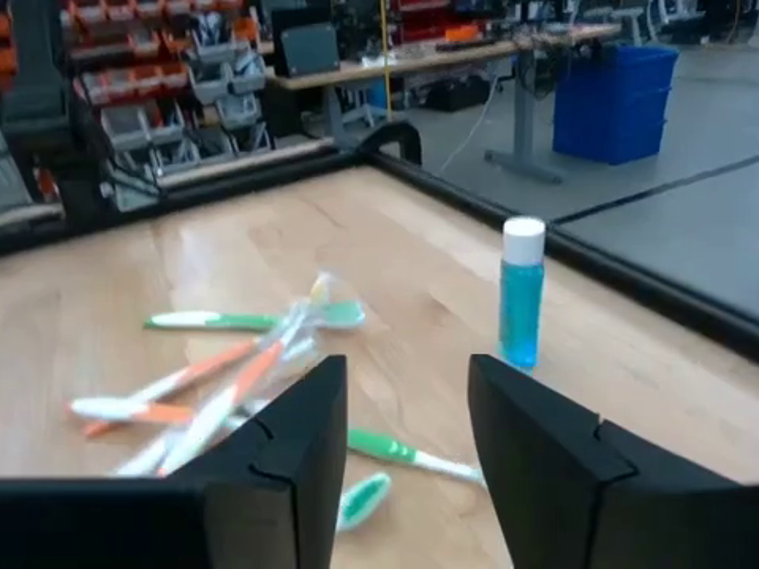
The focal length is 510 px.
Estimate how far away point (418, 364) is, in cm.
33.5
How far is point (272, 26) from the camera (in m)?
2.130
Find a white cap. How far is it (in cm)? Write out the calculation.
Position in the image: (522, 228)
Edges: (524, 217), (524, 264)
Size in the image = 264 - 217 = 47 px
Physical size ≈ 2.8 cm
Depth = focal length * physical size / size in the image = 510 * 2.8 / 47 = 30.4 cm
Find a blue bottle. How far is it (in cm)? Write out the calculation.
Position in the image: (522, 271)
Edges: (499, 291), (539, 293)
Size in the image = sqrt((539 - 499)^2 + (293 - 291)^2) = 40 px
Physical size ≈ 2.2 cm
Depth = focal length * physical size / size in the image = 510 * 2.2 / 40 = 28.1 cm
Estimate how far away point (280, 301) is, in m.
0.426
